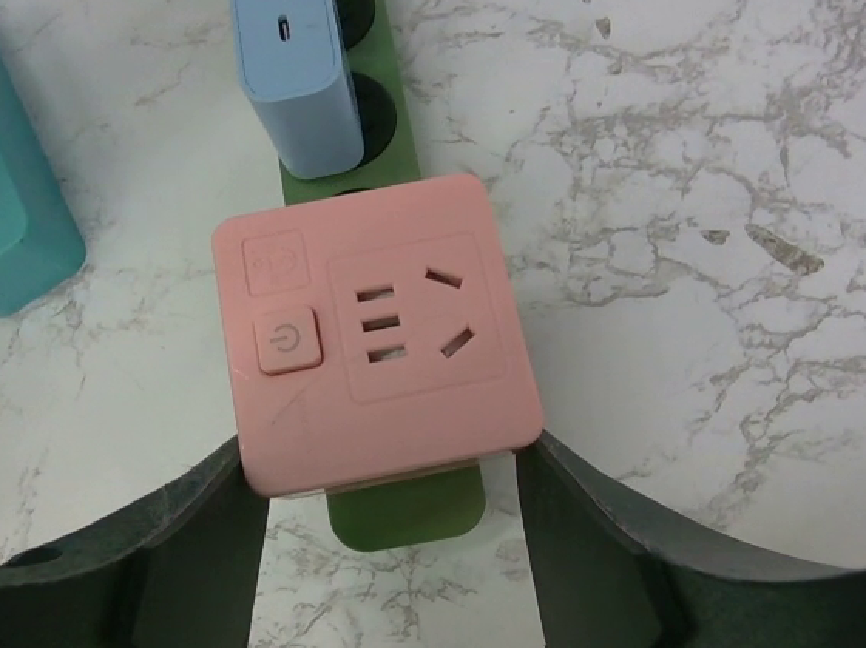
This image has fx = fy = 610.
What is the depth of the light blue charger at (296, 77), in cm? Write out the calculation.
Physical size ≈ 2.7 cm
Endpoints: (244, 89), (347, 67)
Size in the image = √((347 − 244)² + (89 − 67)²) = 105 px
Depth = focal length × physical size / size in the image = 610 × 2.7 / 105 = 15.7 cm
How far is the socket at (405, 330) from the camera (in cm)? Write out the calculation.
Physical size ≈ 5.8 cm
Endpoints: (231, 364), (516, 309)
Size in the image = √((516 − 231)² + (364 − 309)²) = 290 px
Depth = focal length × physical size / size in the image = 610 × 5.8 / 290 = 12.2 cm
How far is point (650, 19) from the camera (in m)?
0.224
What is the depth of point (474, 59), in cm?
23.3
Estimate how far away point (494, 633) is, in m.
0.189
